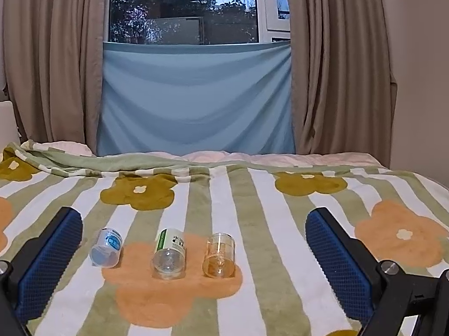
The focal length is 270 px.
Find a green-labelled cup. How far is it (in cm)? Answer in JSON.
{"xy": [170, 254], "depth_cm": 46.5}
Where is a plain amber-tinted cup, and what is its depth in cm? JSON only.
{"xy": [220, 255], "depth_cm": 44.3}
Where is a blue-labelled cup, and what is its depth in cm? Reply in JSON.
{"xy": [107, 247], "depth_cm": 47.6}
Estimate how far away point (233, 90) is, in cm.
139.3
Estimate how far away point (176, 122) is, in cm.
142.5
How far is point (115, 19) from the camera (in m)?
1.384
